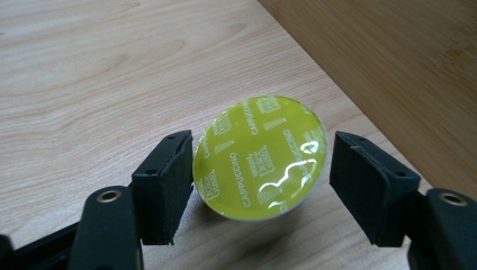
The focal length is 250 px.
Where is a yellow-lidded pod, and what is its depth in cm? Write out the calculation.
Pixel: (262, 152)
Endpoints: (217, 211), (302, 105)
Apparent size = √((302 - 217)² + (211 - 105)²) = 136 px
Actual size ≈ 4.6 cm
Distance = focal length · actual size / apparent size = 250 · 4.6 / 136 = 8.5 cm
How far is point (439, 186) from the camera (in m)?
0.121
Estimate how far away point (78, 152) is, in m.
0.129
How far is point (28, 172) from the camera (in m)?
0.122
